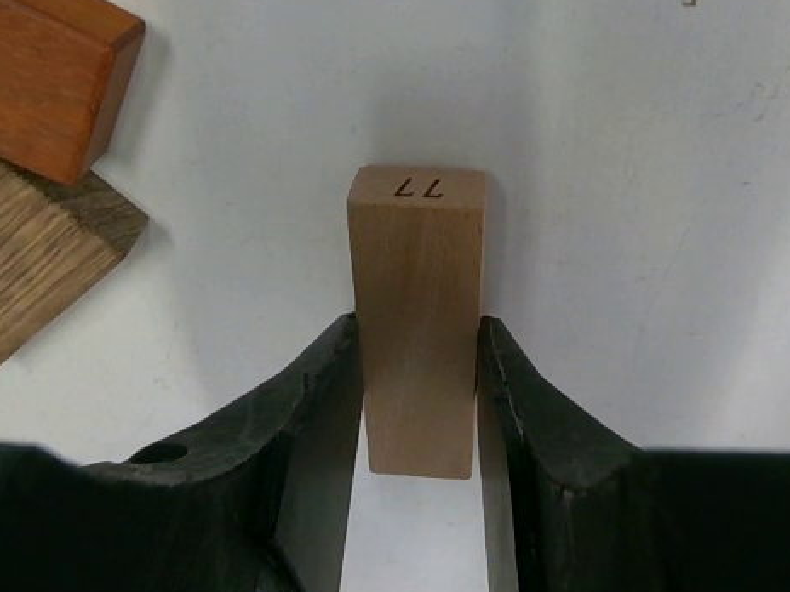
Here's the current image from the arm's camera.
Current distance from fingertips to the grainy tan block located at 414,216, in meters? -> 0.037
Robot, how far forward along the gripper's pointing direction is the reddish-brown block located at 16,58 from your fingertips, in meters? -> 0.007
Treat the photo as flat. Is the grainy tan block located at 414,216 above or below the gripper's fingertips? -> Above
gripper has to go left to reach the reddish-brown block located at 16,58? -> Yes
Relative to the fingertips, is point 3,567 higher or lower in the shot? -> Lower
